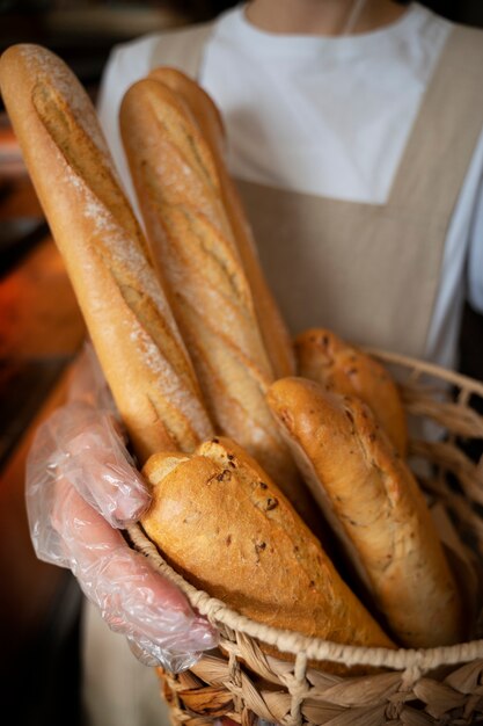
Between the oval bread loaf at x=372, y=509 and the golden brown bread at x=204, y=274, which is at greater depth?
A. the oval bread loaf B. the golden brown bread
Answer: B. the golden brown bread
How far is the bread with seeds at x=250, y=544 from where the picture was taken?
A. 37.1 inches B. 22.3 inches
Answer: B. 22.3 inches
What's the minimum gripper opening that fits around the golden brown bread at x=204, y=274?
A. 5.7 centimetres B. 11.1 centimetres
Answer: A. 5.7 centimetres
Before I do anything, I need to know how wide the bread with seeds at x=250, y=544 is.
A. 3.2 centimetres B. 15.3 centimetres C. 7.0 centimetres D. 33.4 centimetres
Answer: C. 7.0 centimetres
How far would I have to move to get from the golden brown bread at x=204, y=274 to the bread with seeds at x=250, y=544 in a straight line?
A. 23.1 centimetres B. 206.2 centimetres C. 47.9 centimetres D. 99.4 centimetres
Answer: A. 23.1 centimetres
